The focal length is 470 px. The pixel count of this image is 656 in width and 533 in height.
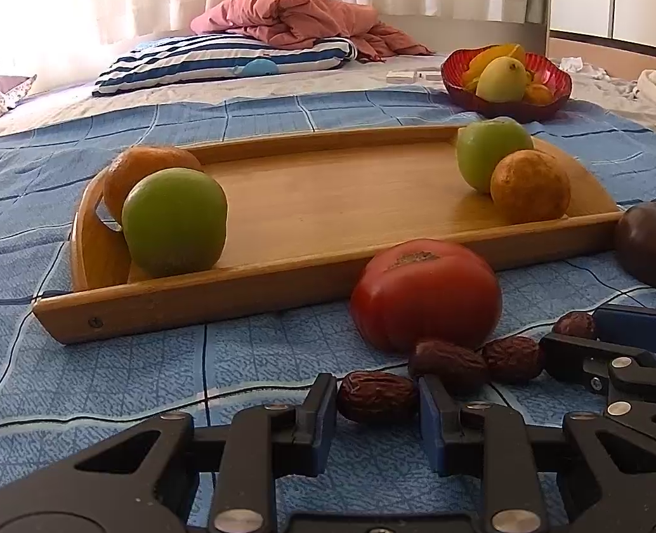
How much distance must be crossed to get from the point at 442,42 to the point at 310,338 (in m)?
1.788

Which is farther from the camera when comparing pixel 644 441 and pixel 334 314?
pixel 334 314

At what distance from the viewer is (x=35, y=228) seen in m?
0.322

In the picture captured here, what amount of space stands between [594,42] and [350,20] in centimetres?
84.7

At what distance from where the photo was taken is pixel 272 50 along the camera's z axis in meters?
1.104

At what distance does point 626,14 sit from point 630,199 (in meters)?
1.259

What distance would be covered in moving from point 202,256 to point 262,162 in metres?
0.207

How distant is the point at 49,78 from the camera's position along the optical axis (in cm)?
142.1

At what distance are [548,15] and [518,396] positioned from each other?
74.90 inches

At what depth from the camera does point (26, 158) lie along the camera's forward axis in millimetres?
497

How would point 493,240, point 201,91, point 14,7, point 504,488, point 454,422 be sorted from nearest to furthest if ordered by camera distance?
1. point 504,488
2. point 454,422
3. point 493,240
4. point 201,91
5. point 14,7

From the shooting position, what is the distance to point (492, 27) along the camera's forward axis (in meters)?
1.675

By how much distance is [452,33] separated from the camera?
1667 mm

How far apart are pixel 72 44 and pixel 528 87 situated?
60.62 inches

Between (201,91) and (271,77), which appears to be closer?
(201,91)

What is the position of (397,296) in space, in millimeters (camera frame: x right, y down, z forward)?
(27, 12, 183)

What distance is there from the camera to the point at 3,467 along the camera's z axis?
0.136 meters

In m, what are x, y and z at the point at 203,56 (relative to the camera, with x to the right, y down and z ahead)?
(-0.323, -0.521, 1.078)

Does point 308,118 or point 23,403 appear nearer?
point 23,403

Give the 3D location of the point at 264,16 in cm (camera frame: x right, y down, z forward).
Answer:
(-17.4, -62.3, 106.7)

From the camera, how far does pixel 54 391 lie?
173 millimetres

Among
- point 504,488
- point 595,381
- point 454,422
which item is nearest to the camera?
point 504,488

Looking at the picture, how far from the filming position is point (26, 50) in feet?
4.402
